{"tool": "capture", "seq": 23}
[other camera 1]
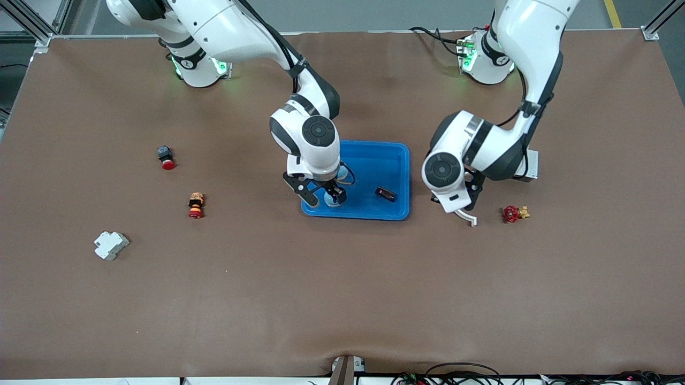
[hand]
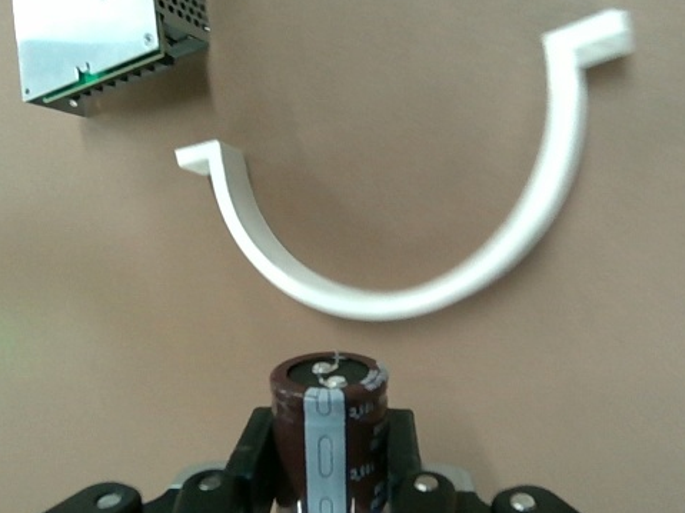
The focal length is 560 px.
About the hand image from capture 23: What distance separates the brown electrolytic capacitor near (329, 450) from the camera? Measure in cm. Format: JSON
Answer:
{"answer_cm": 13.3}
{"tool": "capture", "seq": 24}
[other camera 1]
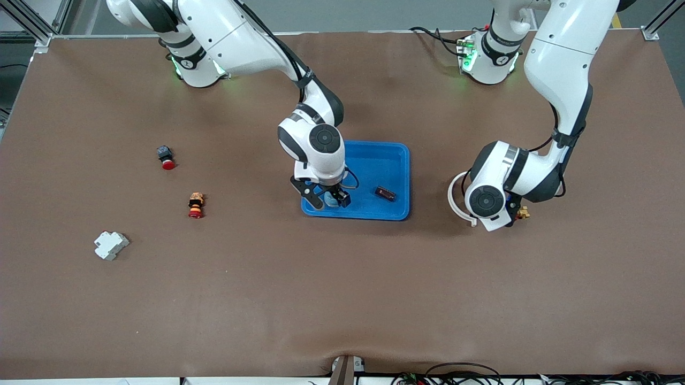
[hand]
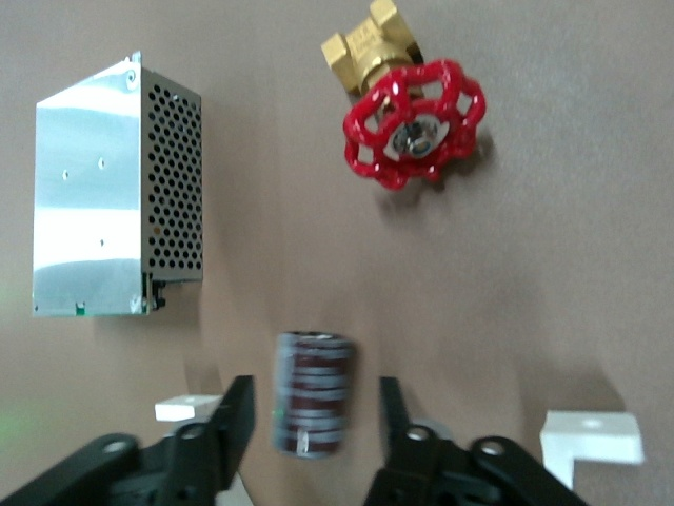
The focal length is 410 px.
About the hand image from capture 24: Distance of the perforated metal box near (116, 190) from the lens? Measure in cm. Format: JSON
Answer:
{"answer_cm": 20.3}
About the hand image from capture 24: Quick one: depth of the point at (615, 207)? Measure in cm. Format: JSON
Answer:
{"answer_cm": 13.8}
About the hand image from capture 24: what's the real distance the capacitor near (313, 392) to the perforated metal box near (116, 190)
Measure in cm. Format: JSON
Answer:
{"answer_cm": 14.0}
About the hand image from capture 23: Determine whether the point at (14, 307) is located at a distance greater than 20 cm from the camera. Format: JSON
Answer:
{"answer": true}
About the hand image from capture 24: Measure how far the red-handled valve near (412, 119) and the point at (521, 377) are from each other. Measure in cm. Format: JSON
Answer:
{"answer_cm": 10.0}
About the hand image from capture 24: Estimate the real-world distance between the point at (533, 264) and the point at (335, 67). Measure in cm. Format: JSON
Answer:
{"answer_cm": 10.9}
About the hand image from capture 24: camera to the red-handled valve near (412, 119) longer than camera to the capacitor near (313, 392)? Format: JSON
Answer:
{"answer": false}
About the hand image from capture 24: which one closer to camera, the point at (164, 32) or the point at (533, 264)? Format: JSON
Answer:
{"answer": "point at (533, 264)"}
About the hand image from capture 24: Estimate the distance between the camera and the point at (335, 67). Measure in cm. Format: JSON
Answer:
{"answer_cm": 16.5}
